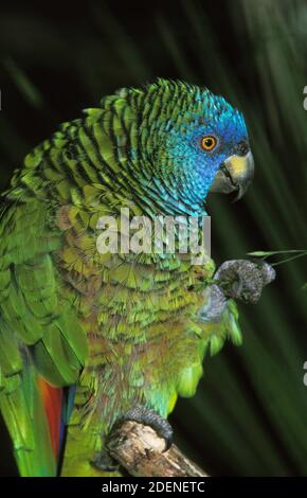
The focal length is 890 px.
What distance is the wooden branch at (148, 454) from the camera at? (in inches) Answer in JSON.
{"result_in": 21.6}
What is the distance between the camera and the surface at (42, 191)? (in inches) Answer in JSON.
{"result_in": 23.8}
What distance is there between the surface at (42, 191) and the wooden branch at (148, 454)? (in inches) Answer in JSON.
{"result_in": 7.5}
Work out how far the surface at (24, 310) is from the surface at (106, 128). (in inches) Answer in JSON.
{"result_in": 5.4}
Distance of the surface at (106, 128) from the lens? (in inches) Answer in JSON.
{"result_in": 24.0}
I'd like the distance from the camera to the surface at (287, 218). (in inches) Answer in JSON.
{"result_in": 21.6}
